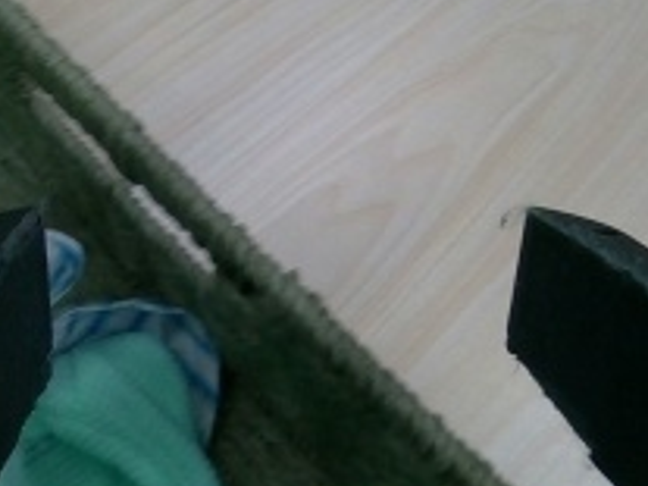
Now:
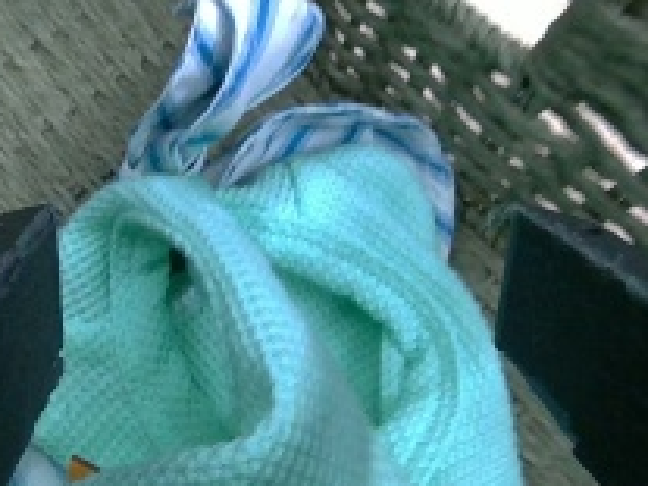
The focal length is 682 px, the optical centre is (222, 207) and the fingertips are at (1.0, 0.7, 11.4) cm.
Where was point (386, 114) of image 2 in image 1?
[156, 307]
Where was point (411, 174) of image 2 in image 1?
[173, 358]
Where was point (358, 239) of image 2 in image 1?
[121, 420]
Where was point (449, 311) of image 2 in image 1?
[187, 479]
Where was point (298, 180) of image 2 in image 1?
[77, 370]
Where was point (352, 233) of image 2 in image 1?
[115, 415]
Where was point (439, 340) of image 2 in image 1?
out of view
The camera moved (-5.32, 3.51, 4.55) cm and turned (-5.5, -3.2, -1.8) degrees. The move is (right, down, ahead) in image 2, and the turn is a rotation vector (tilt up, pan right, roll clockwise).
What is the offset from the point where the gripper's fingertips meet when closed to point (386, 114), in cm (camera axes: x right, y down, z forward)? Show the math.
Match in image 1: (156, 307)
Lens distortion: small
With the camera's turn undone = (156, 307) rotated by (5.5, 3.2, 1.8) degrees = (193, 239)
Shift in x = 193 - 386 = -193 px
Pixels from centre = 193 - 222 = -29 px
Depth = (focal length · move right - pixels from centre · move ahead) / shift = (682 · (-5.32) - (-29) · 4.55) / (-193) = (-3628.24 - (-131.95)) / (-193) = -3496.29 / (-193) = 18.1 cm
Right of the camera = (x - centre x) · depth / focal length = (386 - 222) · 18.1 / 682 = 4.4 cm
Down from the camera = (y - centre y) · depth / focal length = (114 - 207) · 18.1 / 682 = -2.5 cm
From the fingertips = (right, down, depth) - fingertips = (4.4, -2.5, 18.1) - (1.0, 0.7, 11.4) = (3.4, -3.2, 6.7) cm
Between the fingers? no
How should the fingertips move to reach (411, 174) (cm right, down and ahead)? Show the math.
Match in image 1: (173, 358)
Lens distortion: small
With the camera's turn undone = (173, 358) rotated by (5.5, 3.2, 1.8) degrees = (208, 289)
Shift in x = 208 - 411 = -203 px
Pixels from centre = 208 - 222 = -14 px
Depth = (focal length · move right - pixels from centre · move ahead) / shift = (682 · (-5.32) - (-14) · 4.55) / (-203) = (-3628.24 - (-63.7)) / (-203) = -3564.54 / (-203) = 17.6 cm
Right of the camera = (x - centre x) · depth / focal length = (411 - 222) · 17.6 / 682 = 4.9 cm
Down from the camera = (y - centre y) · depth / focal length = (174 - 207) · 17.6 / 682 = -0.9 cm
From the fingertips = (right, down, depth) - fingertips = (4.9, -0.9, 17.6) - (1.0, 0.7, 11.4) = (3.9, -1.6, 6.2) cm
Between the fingers? no
